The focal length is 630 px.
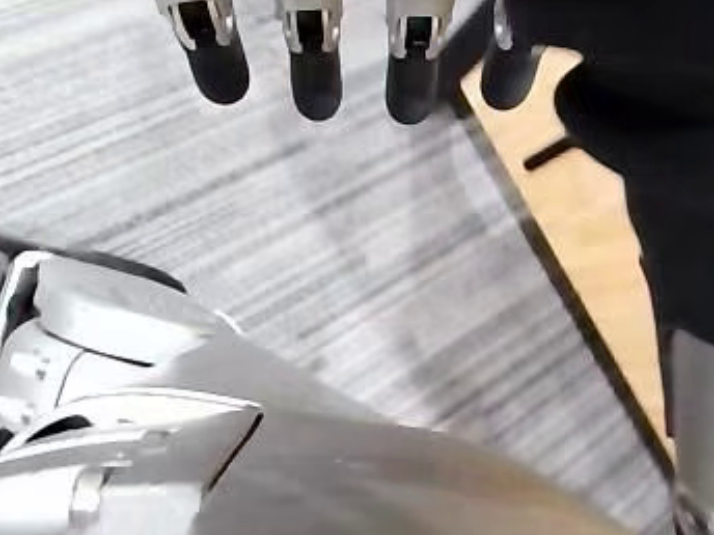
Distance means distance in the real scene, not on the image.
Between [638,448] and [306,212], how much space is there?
1.480 feet

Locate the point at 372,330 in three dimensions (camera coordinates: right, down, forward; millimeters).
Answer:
(16, 63, 623)

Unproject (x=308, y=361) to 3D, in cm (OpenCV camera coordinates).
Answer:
(-4.6, 9.0, 59.8)

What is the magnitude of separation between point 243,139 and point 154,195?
0.333 ft

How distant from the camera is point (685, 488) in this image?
87 mm

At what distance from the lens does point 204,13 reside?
0.145 metres

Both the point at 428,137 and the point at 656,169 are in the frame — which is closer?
the point at 656,169

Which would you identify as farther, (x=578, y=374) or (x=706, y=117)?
(x=578, y=374)

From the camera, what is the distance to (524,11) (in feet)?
0.222

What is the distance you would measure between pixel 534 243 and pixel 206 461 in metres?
0.613

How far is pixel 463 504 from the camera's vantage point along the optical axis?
0.104m

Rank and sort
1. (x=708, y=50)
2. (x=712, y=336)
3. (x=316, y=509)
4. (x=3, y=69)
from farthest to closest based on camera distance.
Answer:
(x=3, y=69)
(x=316, y=509)
(x=712, y=336)
(x=708, y=50)

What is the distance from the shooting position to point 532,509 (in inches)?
4.12

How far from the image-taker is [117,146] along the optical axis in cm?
58.5

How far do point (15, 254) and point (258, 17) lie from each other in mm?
326

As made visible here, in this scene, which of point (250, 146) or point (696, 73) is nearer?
point (696, 73)

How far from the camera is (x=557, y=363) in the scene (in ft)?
2.233

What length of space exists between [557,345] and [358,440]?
0.597m

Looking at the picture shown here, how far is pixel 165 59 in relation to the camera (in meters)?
0.611

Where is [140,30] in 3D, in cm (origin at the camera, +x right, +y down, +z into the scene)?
(-20.6, -22.7, 61.0)

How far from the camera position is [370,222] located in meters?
0.643

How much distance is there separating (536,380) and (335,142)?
332 mm

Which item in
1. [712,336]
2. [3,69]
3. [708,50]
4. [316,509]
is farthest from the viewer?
[3,69]
